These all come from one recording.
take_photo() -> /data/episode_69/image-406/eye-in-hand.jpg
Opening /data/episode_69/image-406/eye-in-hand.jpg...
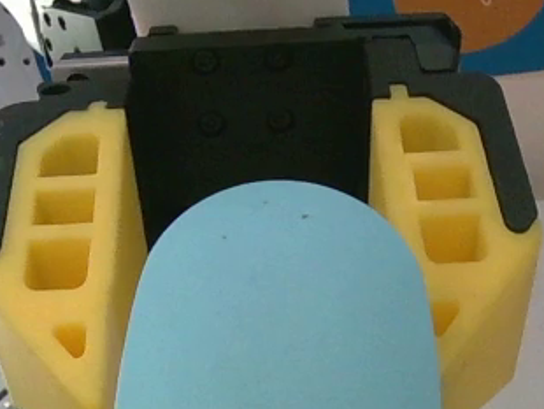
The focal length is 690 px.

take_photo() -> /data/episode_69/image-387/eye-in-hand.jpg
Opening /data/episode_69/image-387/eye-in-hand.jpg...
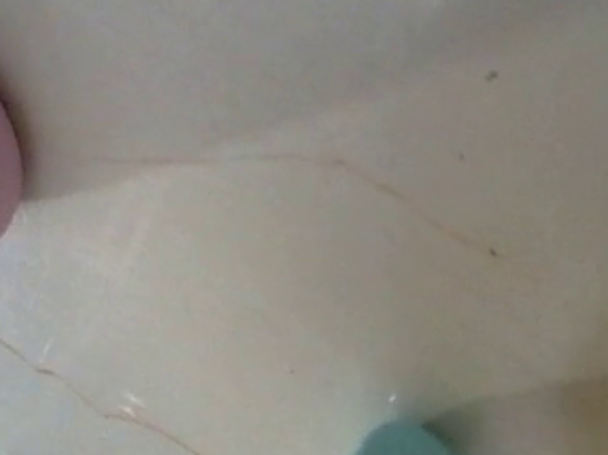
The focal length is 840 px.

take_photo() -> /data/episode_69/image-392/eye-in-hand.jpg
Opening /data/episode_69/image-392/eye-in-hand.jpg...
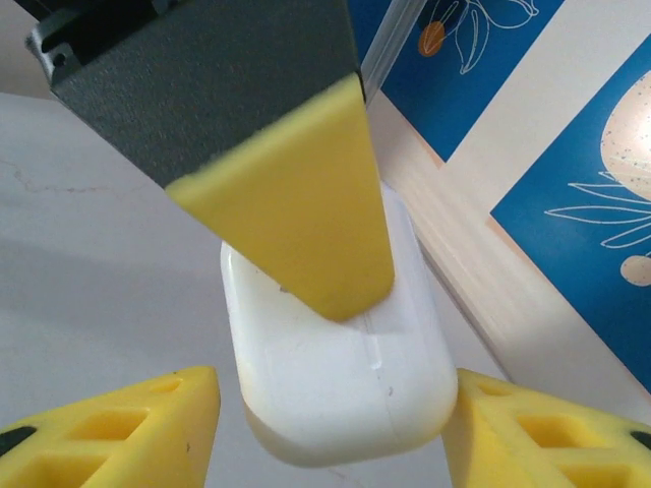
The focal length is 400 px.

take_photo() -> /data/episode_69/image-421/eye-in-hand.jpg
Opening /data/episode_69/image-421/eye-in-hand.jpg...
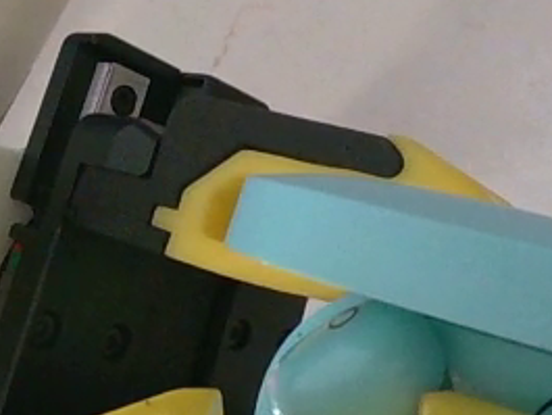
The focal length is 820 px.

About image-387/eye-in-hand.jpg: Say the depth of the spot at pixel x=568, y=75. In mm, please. Depth: 70 mm.
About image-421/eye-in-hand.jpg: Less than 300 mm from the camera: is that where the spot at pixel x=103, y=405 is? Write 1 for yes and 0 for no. 1
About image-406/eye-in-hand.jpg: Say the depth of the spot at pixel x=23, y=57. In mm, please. Roughly 487 mm from the viewpoint.
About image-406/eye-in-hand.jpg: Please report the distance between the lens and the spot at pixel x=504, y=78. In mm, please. Close to 755 mm.
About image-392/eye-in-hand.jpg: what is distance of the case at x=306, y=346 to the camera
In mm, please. Depth: 78 mm.
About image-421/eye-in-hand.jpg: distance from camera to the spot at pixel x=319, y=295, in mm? Its depth is about 120 mm.
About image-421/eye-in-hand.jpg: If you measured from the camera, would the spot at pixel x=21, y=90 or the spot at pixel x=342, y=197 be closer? Closer: the spot at pixel x=342, y=197
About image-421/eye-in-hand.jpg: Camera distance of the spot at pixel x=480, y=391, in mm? I'd estimate 96 mm.
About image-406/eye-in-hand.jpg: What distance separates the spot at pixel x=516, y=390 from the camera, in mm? Somewhere near 534 mm.
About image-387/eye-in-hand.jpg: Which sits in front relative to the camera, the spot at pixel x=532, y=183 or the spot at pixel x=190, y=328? Looks like the spot at pixel x=532, y=183.
